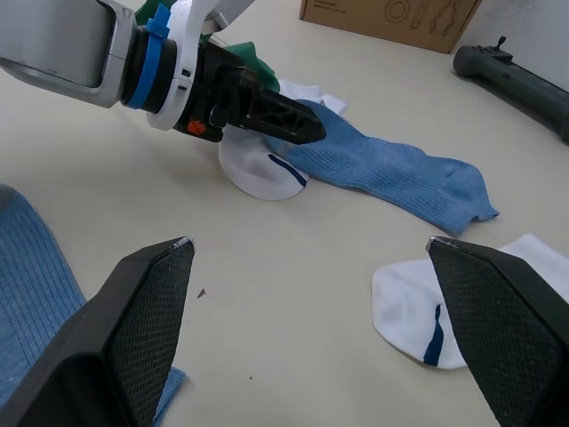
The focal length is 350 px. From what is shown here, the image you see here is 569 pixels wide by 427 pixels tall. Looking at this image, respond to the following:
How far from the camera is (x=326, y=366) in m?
0.19

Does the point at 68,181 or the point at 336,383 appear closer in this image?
the point at 336,383

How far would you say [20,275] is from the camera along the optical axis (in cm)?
19.2

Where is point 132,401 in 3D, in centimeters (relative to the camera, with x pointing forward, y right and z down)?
(6.2, -2.8, 3.5)

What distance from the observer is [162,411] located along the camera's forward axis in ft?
0.54

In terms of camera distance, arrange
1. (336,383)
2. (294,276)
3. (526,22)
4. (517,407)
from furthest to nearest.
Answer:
(526,22) > (294,276) > (336,383) > (517,407)

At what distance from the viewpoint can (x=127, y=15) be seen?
19.1 centimetres

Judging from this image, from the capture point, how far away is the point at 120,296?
0.214ft

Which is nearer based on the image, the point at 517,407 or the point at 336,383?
the point at 517,407

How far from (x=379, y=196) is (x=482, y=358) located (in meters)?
0.22

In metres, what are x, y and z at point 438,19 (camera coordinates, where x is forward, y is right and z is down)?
(0.539, 0.243, -0.303)

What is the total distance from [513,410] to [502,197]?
1.007ft

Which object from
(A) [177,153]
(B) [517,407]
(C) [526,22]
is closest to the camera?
(B) [517,407]

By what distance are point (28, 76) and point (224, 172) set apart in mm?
140

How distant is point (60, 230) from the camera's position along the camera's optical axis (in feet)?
0.72

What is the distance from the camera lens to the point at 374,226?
271 millimetres

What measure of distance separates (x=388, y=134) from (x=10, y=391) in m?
0.35

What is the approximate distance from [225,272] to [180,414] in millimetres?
82

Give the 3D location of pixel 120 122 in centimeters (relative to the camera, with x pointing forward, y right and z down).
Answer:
(30.0, -14.3, -7.7)

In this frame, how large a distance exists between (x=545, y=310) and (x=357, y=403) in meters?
0.15

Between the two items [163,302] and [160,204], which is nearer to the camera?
[163,302]

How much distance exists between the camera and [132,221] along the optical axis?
234 mm

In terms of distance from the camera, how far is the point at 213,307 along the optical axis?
0.20 metres
